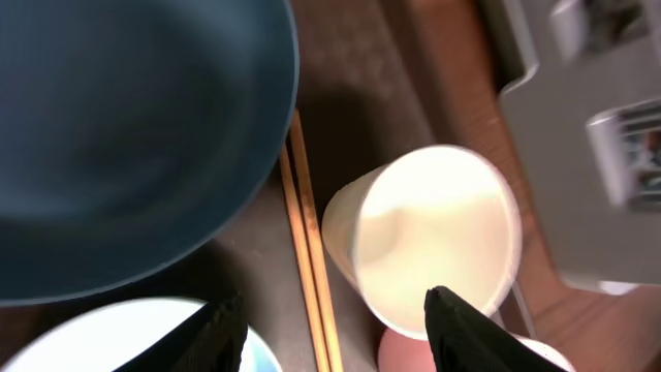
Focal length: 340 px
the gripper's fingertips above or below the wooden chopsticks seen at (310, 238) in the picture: Below.
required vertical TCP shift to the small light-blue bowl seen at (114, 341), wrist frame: Down by 61 millimeters.
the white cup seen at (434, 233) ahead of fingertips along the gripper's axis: 81 millimeters.
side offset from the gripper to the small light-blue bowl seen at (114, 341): Left by 101 millimeters.
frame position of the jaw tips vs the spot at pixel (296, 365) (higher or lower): Higher.
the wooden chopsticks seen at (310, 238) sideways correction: Left by 13 millimeters.
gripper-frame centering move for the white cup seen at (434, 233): Right by 55 millimeters; down by 30 millimeters.
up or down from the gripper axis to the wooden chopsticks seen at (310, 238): Down.
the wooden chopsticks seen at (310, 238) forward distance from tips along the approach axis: 94 millimeters.
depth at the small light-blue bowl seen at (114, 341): 155 millimeters.
